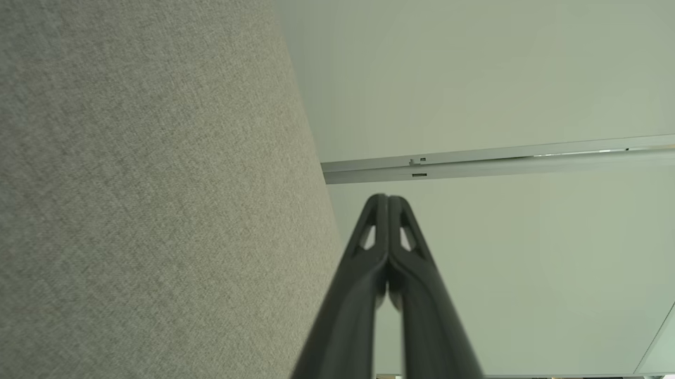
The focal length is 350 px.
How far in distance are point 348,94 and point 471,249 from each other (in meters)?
0.489

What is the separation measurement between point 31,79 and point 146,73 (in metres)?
0.055

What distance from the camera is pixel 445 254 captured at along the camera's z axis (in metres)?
0.862

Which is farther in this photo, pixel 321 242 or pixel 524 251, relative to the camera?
pixel 524 251

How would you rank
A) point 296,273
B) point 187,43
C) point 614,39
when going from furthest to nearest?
point 614,39, point 296,273, point 187,43

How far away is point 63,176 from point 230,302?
12.7 centimetres

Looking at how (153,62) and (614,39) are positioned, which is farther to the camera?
(614,39)

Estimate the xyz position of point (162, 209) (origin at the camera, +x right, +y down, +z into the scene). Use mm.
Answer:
(-88, 10, 184)

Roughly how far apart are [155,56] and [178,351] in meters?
0.154

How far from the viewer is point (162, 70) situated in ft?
0.622

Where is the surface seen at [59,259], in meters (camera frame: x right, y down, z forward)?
(-0.103, 0.026, 0.137)

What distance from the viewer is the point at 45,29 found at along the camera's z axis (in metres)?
0.135

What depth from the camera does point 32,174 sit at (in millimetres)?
129

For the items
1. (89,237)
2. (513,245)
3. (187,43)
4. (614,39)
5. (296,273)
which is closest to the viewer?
(89,237)

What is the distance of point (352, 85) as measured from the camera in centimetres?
67.8

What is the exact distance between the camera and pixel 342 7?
1.974 ft

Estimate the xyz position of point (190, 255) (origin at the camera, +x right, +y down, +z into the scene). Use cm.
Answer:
(-8.1, 3.7, 20.1)

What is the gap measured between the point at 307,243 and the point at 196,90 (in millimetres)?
199

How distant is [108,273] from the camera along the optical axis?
155 mm

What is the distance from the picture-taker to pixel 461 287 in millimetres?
926

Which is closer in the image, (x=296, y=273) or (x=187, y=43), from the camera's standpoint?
(x=187, y=43)

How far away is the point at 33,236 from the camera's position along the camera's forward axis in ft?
0.422

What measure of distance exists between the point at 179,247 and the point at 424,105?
584 millimetres
